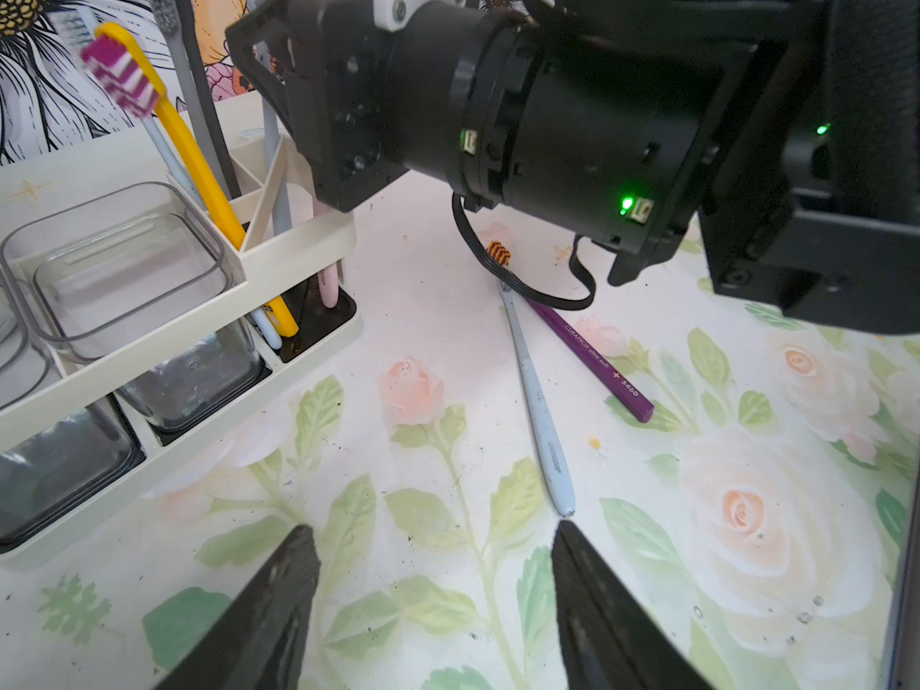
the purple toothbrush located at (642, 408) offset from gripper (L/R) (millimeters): 144 right
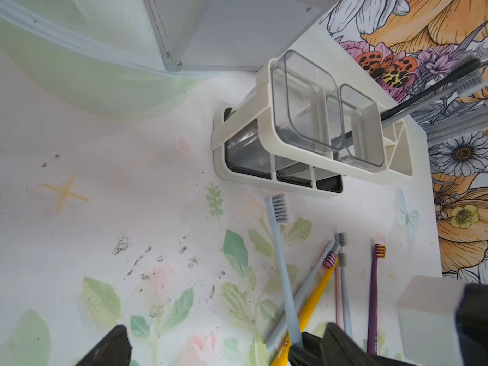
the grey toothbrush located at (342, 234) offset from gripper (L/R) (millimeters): 179 right
